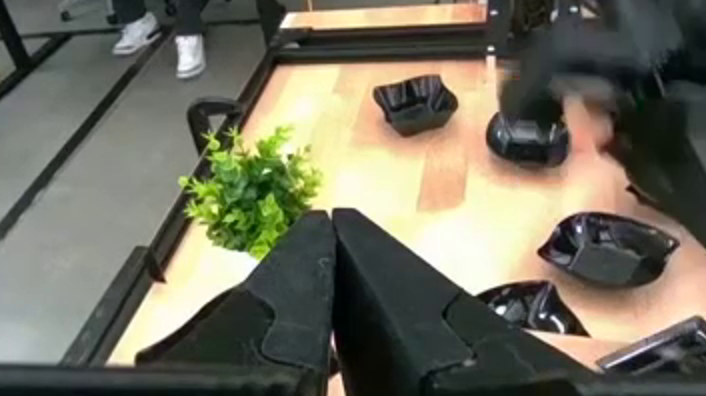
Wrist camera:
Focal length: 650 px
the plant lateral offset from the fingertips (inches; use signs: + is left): +0.9
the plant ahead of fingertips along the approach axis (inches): 15.7
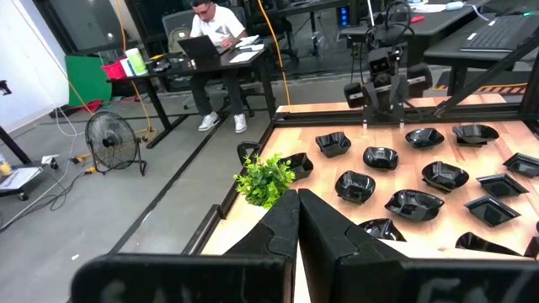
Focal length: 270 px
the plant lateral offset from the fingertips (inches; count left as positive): +1.0
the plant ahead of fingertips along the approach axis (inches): 15.6
